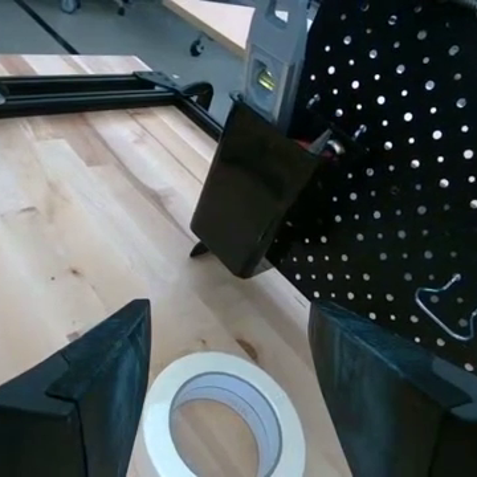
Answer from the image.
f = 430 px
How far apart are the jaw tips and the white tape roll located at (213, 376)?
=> I estimate 22.6 cm.
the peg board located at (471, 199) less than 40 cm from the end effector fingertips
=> Yes.
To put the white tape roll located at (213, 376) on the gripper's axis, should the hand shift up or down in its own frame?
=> Shift down.
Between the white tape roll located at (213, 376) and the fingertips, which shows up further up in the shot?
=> The fingertips are further up in the shot.
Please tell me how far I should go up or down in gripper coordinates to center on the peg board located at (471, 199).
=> The gripper should go 2.4 cm down.
